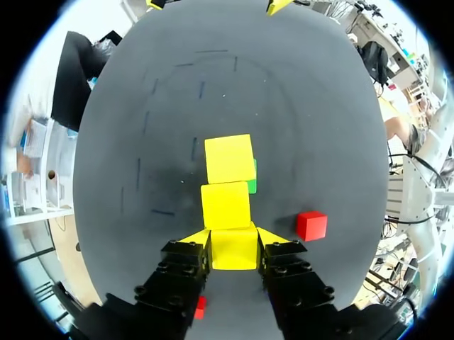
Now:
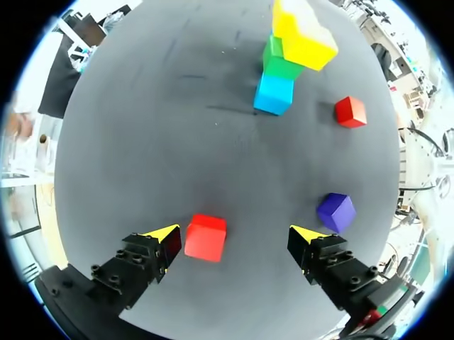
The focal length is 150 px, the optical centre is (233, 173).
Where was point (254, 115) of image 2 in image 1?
hidden
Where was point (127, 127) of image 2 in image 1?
[131, 244]
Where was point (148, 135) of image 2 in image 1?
[147, 253]
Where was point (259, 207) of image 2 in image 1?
[225, 293]
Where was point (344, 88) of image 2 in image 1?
[315, 185]
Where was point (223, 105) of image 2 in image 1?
hidden
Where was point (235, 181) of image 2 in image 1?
[207, 282]
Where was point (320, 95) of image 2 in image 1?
[279, 212]
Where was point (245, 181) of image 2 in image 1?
[213, 282]
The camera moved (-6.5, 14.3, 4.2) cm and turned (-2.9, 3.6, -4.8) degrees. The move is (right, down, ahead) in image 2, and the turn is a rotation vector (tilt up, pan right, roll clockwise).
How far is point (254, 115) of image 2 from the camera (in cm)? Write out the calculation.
Same point in image 1: hidden, so can't triangulate
Depth ≈ 14.1 cm
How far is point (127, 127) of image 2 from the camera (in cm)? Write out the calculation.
Same point in image 1: (131, 244)
Lens distortion: too large to triangulate
Depth ≈ 13.1 cm
